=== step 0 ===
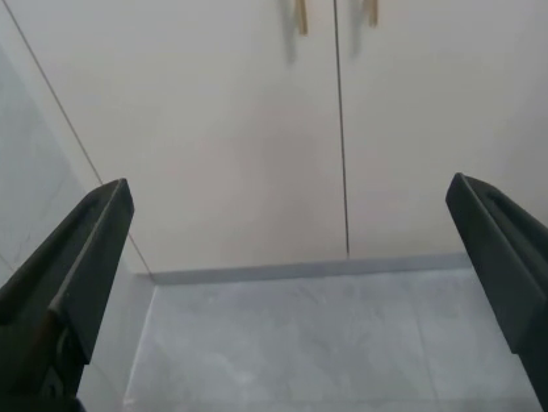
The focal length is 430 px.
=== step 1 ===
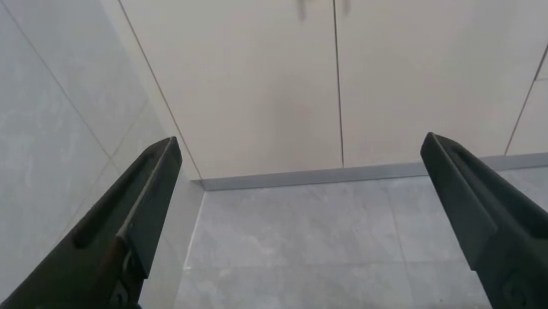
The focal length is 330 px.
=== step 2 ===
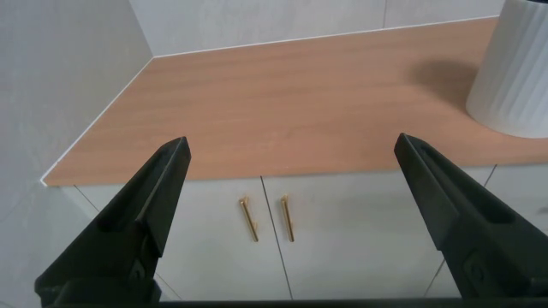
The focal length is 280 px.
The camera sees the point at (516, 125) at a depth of 45.3 cm.
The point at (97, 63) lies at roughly 72.3 cm from the camera.
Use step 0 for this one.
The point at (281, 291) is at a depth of 96.4 cm.
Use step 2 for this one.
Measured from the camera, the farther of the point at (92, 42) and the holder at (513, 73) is the point at (92, 42).
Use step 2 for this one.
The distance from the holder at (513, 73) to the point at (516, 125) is 8.9 cm.
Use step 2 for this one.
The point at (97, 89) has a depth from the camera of 71.9 cm.
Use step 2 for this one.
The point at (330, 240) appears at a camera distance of 66.7 cm.
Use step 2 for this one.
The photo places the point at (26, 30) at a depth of 54.2 cm.
